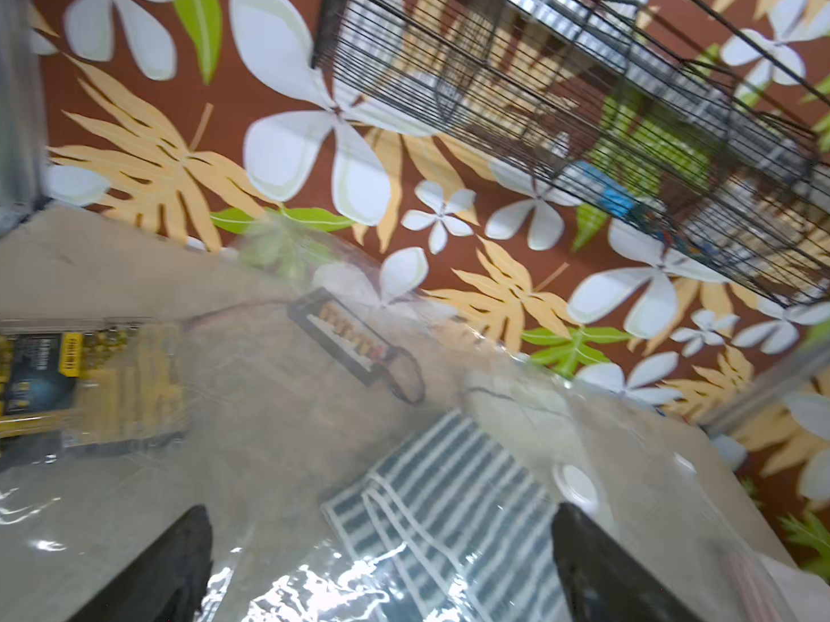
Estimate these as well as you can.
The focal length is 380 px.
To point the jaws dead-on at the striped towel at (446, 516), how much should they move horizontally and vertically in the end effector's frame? Right: 52 mm; down: 220 mm
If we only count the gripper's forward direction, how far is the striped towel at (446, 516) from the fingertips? Roughly 164 mm
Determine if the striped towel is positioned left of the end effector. Nope
